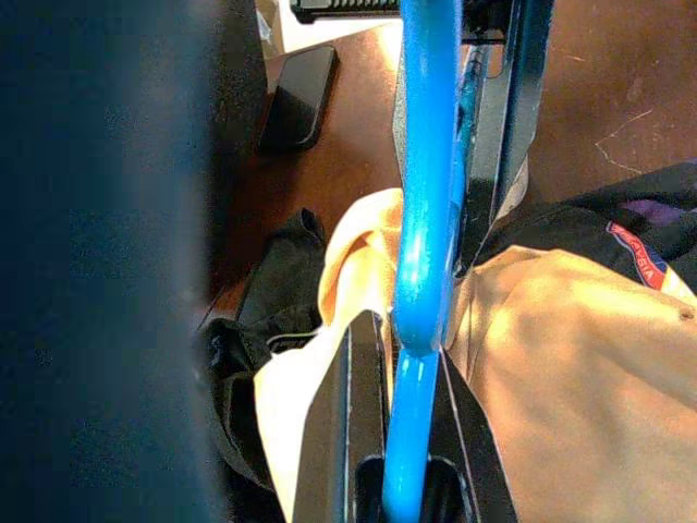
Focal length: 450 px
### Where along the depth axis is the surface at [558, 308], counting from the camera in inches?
approximately 6.7 inches

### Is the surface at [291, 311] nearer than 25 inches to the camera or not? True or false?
true

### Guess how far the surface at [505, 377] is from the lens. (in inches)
approximately 6.4 inches

